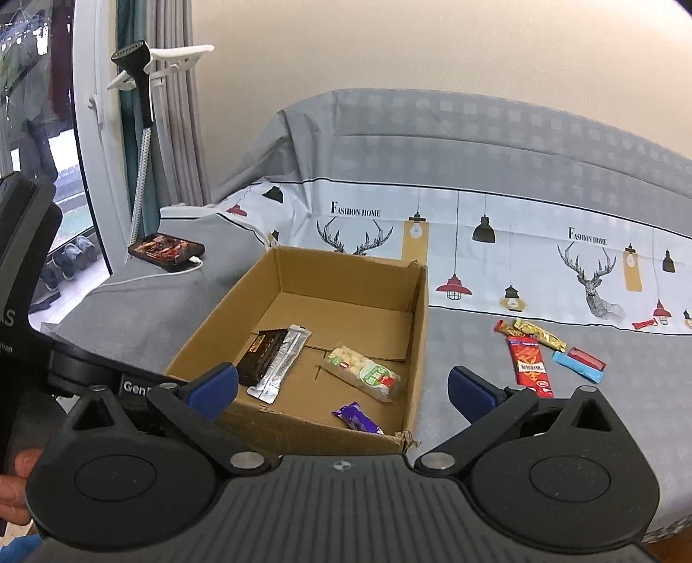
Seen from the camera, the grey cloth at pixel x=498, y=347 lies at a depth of 538 millimetres.
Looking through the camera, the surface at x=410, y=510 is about 43 millimetres away.
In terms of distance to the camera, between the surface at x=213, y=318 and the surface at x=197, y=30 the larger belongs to the surface at x=197, y=30.
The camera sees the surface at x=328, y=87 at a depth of 839 millimetres.
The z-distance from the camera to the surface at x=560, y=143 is 623 millimetres.
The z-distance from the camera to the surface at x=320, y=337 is 536 millimetres.
